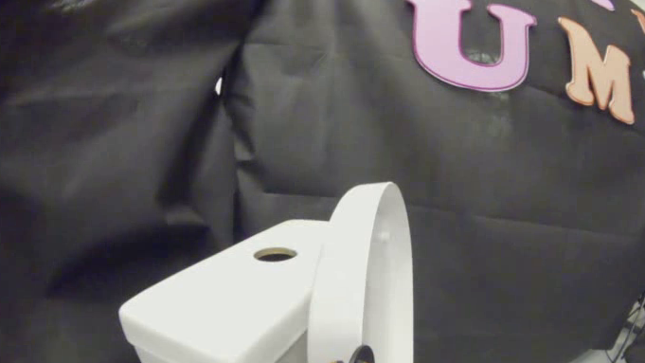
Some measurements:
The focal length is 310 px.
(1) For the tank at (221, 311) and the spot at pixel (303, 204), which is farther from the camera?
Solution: That's the spot at pixel (303, 204).
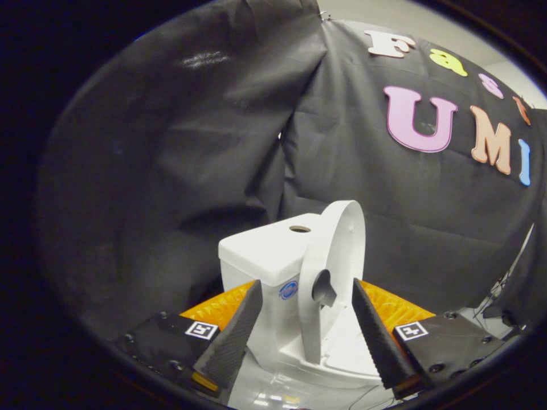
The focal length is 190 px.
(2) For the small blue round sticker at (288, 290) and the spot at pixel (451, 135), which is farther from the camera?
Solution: That's the spot at pixel (451, 135).
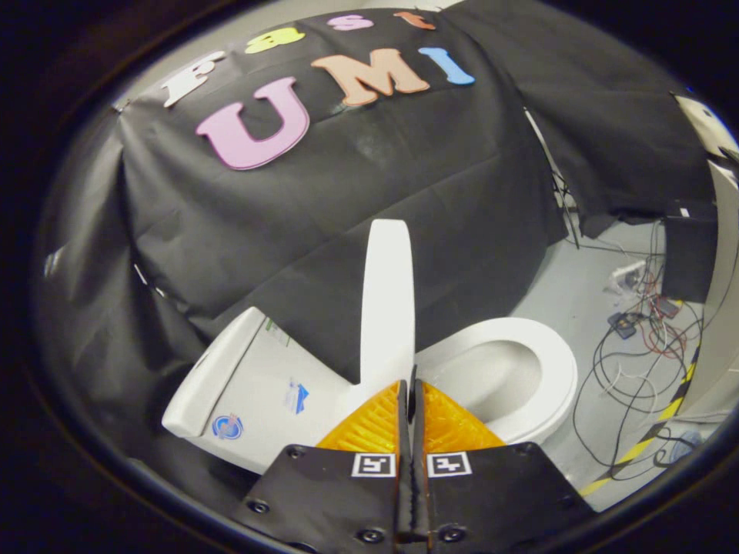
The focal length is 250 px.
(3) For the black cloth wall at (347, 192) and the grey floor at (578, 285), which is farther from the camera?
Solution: That's the grey floor.
